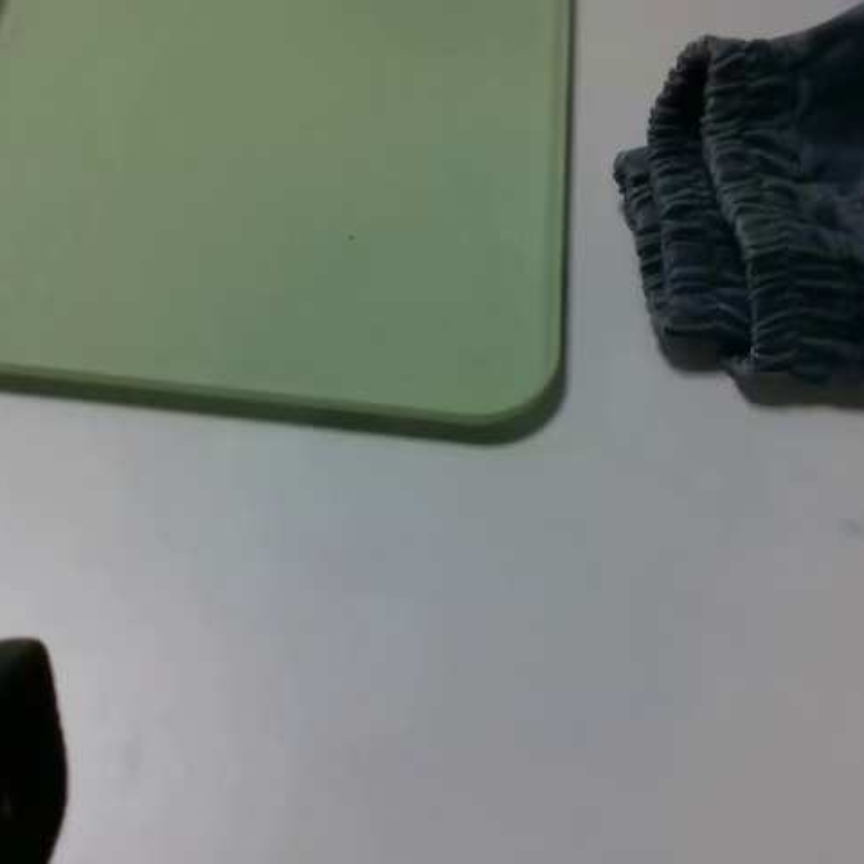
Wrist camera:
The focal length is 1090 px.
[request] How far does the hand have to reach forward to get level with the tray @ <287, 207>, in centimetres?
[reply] 33.4
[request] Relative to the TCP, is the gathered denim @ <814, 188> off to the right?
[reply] yep
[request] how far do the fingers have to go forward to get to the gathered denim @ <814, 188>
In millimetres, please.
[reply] 296
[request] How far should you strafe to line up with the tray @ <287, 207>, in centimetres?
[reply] 6.1 to the left
